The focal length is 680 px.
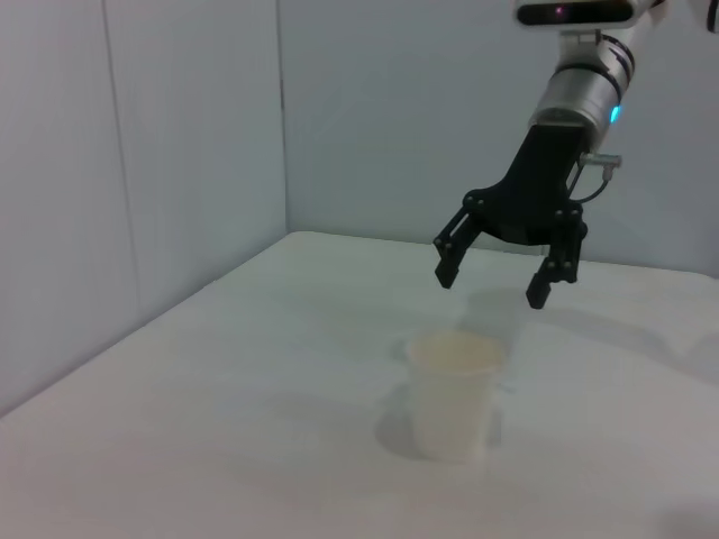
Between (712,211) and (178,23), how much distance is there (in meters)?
0.680

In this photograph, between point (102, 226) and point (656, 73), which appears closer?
point (102, 226)

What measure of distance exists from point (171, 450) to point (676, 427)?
401mm

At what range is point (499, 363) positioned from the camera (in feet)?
1.561

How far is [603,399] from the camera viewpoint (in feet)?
1.968

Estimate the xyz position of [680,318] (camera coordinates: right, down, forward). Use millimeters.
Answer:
(365, 51, 770)

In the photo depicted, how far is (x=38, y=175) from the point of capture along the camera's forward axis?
581mm

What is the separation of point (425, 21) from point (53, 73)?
495 millimetres

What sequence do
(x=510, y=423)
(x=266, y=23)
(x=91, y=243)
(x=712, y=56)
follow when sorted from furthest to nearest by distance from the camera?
(x=266, y=23) > (x=712, y=56) > (x=91, y=243) > (x=510, y=423)

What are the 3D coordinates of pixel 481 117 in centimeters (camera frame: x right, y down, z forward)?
(17.2, -20.7, 91.3)

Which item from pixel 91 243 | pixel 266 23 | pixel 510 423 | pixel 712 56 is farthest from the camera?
pixel 266 23

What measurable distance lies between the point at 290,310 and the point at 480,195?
0.313 metres

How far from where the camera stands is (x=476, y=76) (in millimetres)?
899

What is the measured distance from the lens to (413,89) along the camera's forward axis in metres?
0.932

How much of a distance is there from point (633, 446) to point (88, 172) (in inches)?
20.57

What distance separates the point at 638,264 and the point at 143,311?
0.642 metres

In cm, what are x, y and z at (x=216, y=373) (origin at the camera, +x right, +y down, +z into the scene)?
(-12.5, 9.3, 63.1)

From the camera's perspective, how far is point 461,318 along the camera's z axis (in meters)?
0.760

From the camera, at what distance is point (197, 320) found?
0.743 m

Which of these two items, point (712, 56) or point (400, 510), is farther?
point (712, 56)

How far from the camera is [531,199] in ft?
1.674

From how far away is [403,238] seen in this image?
3.341ft
